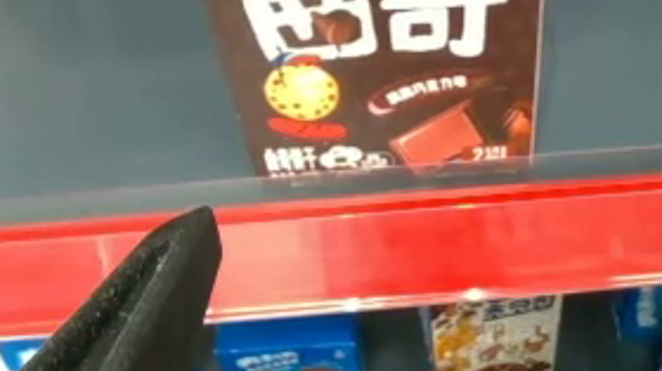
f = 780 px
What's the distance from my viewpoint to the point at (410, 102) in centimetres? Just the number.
23.8
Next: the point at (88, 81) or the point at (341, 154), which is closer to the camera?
point at (341, 154)
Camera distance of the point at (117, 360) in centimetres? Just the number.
9.6
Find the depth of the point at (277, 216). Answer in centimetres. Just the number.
25.8
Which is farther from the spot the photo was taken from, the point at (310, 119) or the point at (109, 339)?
point at (310, 119)
